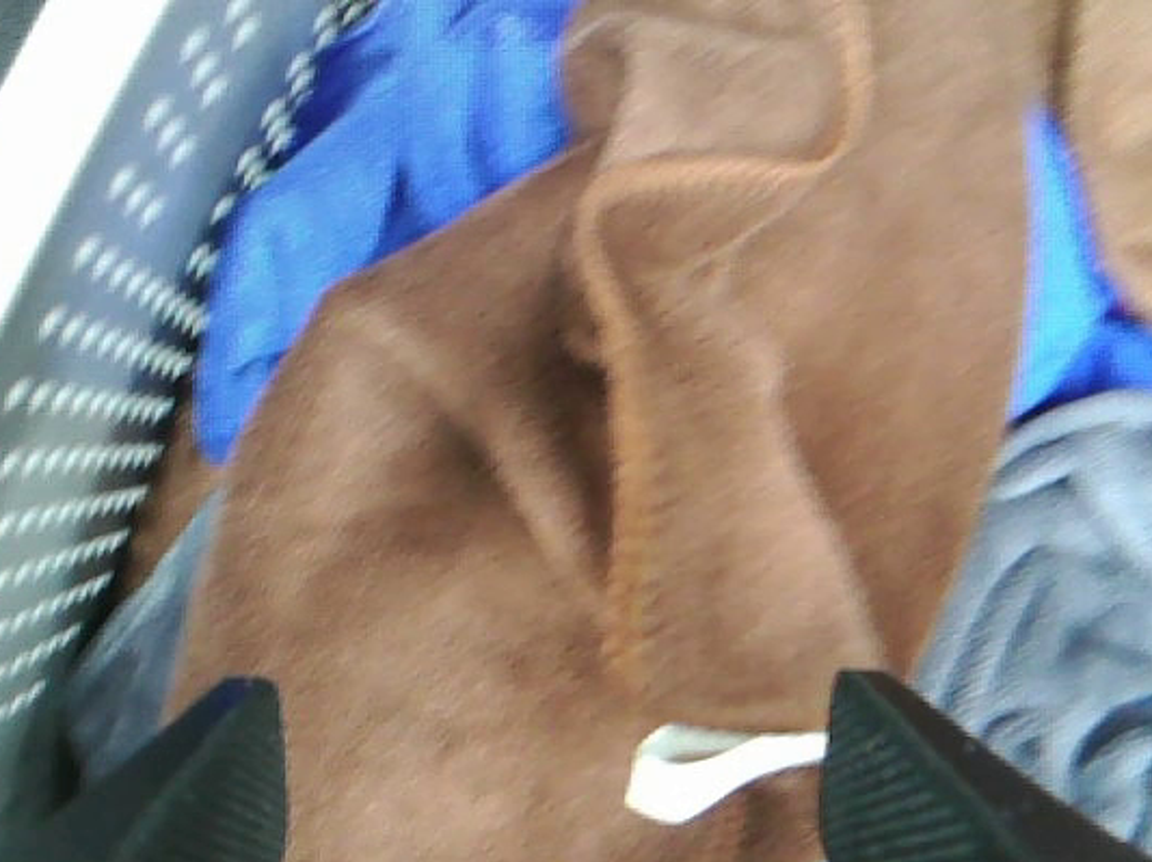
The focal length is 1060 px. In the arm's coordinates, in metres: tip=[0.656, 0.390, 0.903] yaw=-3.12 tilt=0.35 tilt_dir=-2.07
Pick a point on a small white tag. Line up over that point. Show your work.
Small white tag: at (688, 768)
Where the gripper would land: (477, 630)
Offset right in the image ≈ 0.031 m
Offset up in the image ≈ -0.018 m
Image right, in the arm's axes = (cos(yaw), sin(yaw)) = (cos(-3.12), sin(-3.12)) = (-1.000, -0.022)
Image up, in the arm's axes = (-sin(yaw), cos(yaw)) = (0.022, -1.000)
Move = offset right * image right + offset up * image up = 0.031 * (-1.000, -0.022) + (-0.018) * (0.022, -1.000) = (-0.031, 0.017) m
Goal = tip + move = (0.656, 0.390) + (-0.031, 0.017) = (0.625, 0.407) m
Distance to move = sqrt((-0.031)^2 + 0.017^2) = 0.035 m
Lined up before the move (within 0.02 m)? 0.035 >= 0.02, so no
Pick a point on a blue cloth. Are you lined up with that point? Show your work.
Blue cloth: at (433, 109)
Where the gripper would land: (477, 630)
Offset right in the image ≈ -0.006 m
Offset up in the image ≈ 0.095 m
Image right, in the arm's axes = (cos(yaw), sin(yaw)) = (cos(-3.12), sin(-3.12)) = (-1.000, -0.022)
Image up, in the arm's axes = (-sin(yaw), cos(yaw)) = (0.022, -1.000)
Move = offset right * image right + offset up * image up = -0.006 * (-1.000, -0.022) + 0.095 * (0.022, -1.000) = (0.008, -0.095) m
Goal = tip + move = (0.656, 0.390) + (0.008, -0.095) = (0.664, 0.295) m
Distance to move = sqrt(0.008^2 + (-0.095)^2) = 0.095 m
Lined up (within 0.02 m)? 0.095 >= 0.02, so no
